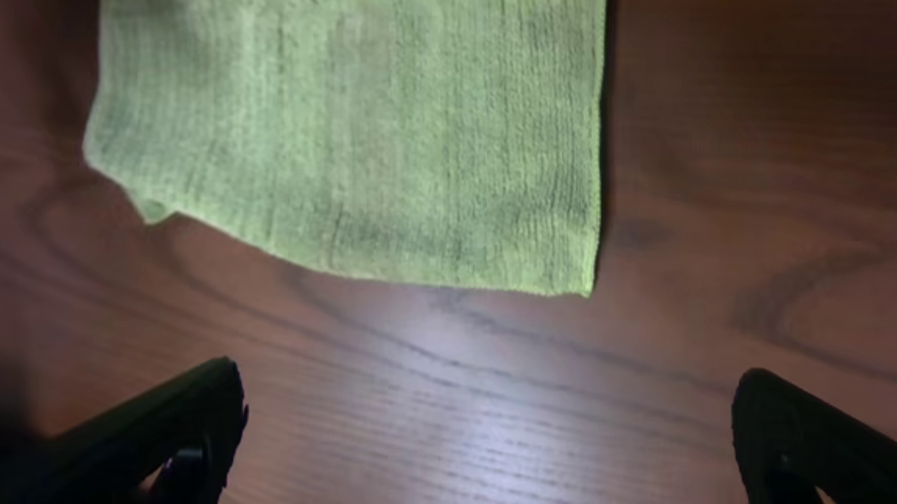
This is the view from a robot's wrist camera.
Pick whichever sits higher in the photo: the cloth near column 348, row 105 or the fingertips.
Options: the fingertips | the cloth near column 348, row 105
the cloth near column 348, row 105
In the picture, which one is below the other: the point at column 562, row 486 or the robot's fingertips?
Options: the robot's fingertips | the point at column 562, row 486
the point at column 562, row 486
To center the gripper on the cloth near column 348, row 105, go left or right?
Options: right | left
left
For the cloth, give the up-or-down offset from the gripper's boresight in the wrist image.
0.6 in up.
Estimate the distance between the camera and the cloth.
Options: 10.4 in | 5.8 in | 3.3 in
10.4 in
